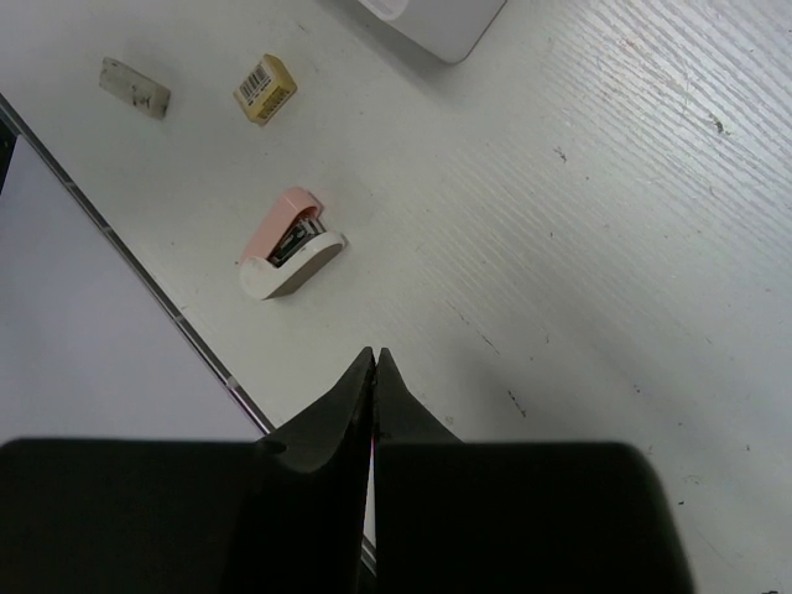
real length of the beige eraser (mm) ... 35
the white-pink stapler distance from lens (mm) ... 275
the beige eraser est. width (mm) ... 25
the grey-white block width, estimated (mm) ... 23
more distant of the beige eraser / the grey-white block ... grey-white block
